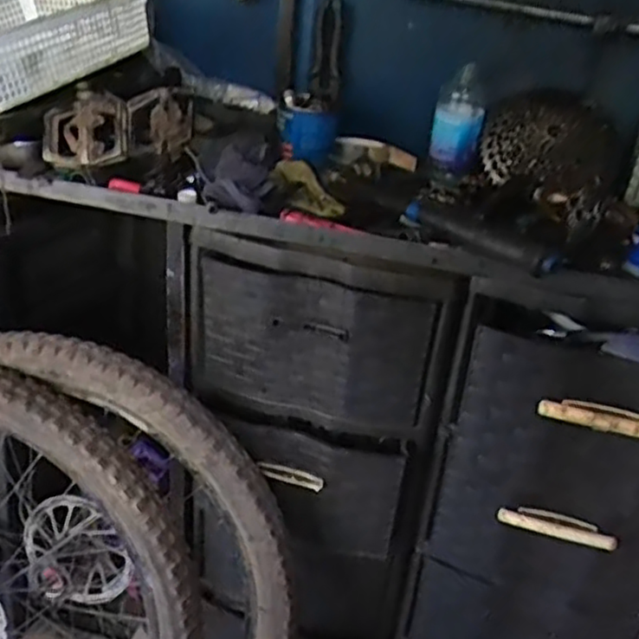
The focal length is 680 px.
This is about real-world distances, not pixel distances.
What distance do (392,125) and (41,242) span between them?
743 mm

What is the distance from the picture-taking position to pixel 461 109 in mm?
1081

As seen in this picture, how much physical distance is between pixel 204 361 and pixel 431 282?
33.4 cm

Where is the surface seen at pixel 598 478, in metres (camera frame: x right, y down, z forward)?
(0.306, 0.174, 0.747)

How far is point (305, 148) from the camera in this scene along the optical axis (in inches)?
41.14

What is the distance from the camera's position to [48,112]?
0.882m

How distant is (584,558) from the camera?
0.869 metres

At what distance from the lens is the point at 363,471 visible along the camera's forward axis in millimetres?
899

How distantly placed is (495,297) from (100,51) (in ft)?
2.020

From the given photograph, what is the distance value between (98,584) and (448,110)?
2.885 feet

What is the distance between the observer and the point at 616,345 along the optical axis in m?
0.678

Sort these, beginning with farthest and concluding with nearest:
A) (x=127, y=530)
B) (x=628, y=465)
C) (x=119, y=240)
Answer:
1. (x=119, y=240)
2. (x=127, y=530)
3. (x=628, y=465)

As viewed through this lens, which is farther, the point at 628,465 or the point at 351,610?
the point at 351,610

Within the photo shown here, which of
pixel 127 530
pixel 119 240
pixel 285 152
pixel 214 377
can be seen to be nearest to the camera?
pixel 127 530

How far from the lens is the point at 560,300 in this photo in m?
0.762

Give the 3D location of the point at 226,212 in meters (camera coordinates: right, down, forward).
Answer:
(-0.110, -0.126, 0.805)

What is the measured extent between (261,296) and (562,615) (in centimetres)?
60.5

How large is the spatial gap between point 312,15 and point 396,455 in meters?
0.705

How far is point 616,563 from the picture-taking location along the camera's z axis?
0.859m

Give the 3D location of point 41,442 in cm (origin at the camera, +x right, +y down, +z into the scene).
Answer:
(-33.3, 14.8, 81.7)

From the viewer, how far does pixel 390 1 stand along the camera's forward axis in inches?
42.08

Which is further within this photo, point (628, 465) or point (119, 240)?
point (119, 240)

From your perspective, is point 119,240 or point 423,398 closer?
point 423,398
